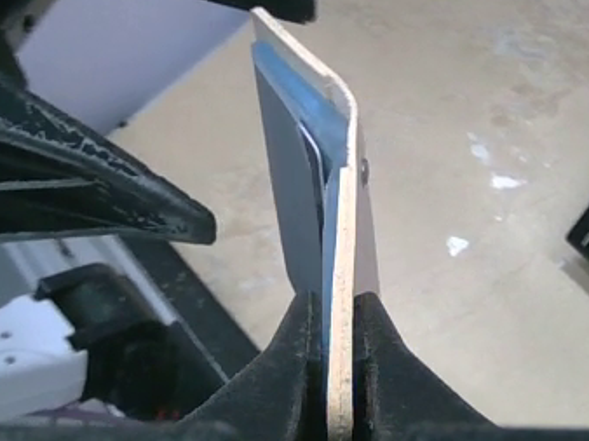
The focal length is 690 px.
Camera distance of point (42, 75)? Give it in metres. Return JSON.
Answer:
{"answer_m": 0.669}
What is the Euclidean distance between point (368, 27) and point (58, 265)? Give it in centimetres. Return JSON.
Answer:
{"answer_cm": 38.3}
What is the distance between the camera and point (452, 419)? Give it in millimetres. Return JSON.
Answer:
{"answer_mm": 80}
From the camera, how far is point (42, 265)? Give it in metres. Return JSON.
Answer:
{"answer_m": 0.671}
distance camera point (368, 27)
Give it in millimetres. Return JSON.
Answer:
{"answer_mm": 691}
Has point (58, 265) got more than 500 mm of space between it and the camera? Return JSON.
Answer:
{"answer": true}
